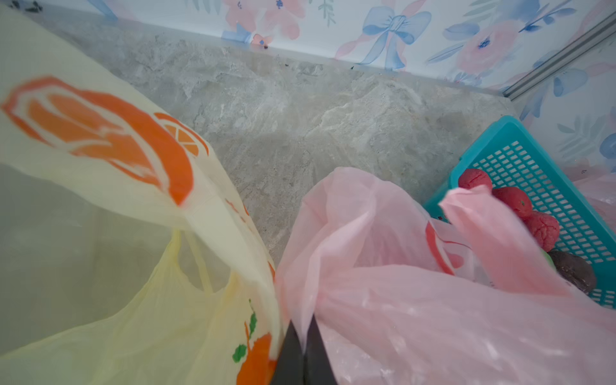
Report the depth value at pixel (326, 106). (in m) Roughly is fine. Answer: Approximately 0.40m.
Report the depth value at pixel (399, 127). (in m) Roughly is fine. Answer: Approximately 0.44m.
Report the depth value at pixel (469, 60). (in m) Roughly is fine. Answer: Approximately 0.54m.
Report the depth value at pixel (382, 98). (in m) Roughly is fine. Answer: Approximately 0.45m.
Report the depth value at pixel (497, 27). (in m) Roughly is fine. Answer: Approximately 0.47m.
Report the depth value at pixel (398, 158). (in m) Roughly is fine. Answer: Approximately 0.41m.
